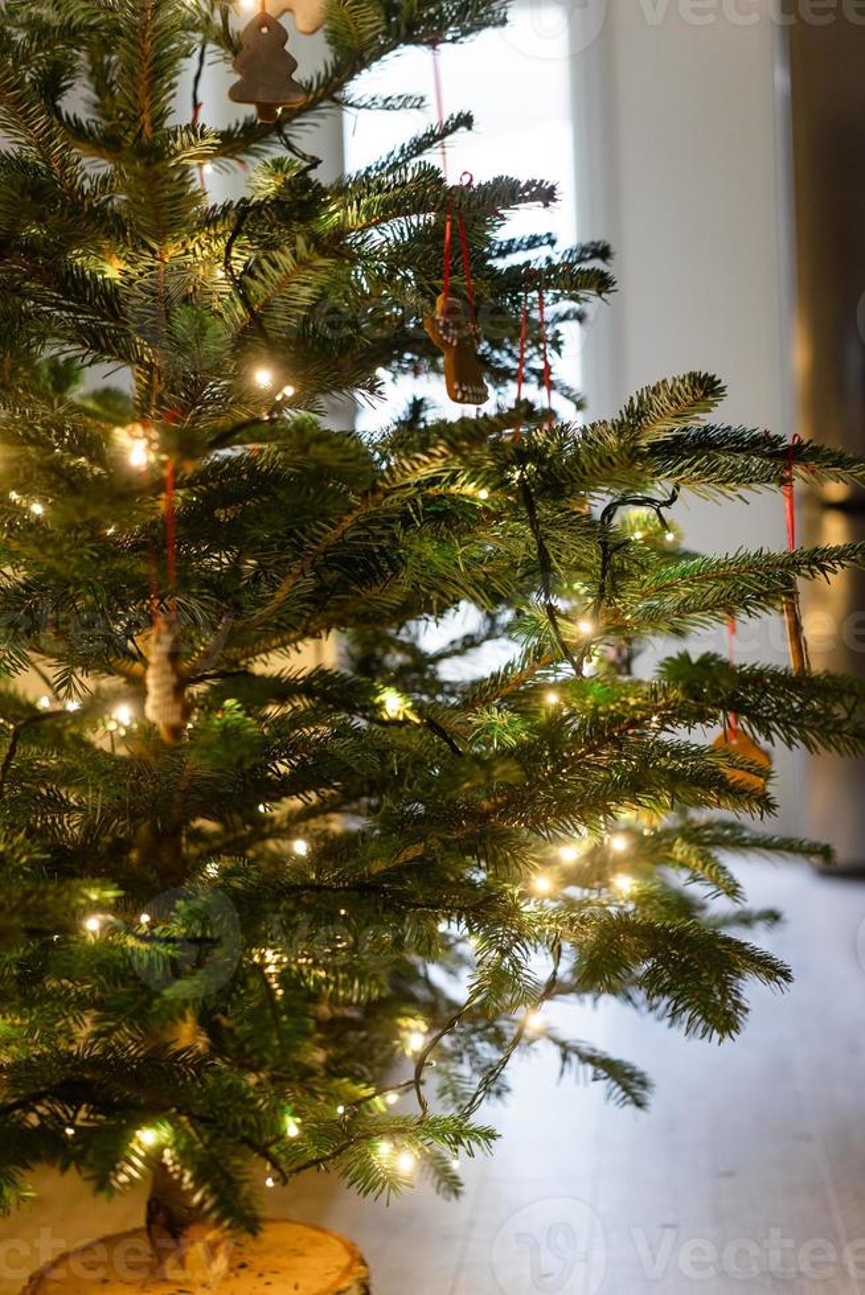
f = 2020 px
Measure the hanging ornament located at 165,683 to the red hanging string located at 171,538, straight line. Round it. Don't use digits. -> Eight centimetres.
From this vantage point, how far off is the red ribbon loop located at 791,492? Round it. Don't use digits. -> One hundred thirteen centimetres.
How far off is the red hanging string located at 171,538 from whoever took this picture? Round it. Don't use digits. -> One hundred six centimetres.
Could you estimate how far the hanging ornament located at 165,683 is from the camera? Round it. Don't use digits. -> One hundred three centimetres.
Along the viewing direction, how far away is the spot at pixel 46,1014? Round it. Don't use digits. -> One hundred eleven centimetres.
